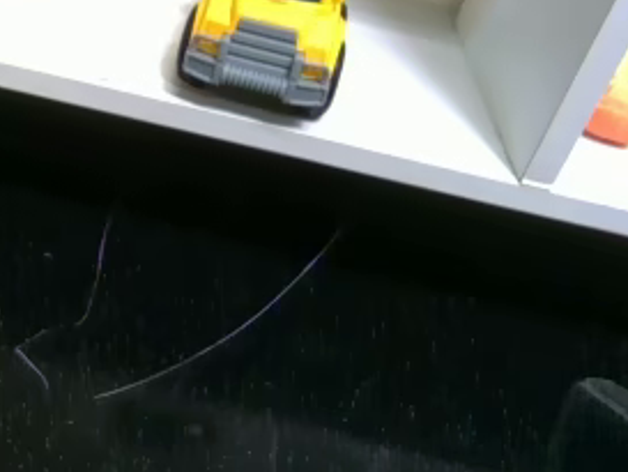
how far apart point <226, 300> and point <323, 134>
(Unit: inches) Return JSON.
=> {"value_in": 3.7}
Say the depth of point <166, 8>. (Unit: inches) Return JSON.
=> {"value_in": 14.3}
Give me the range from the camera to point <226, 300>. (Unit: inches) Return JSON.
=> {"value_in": 13.7}
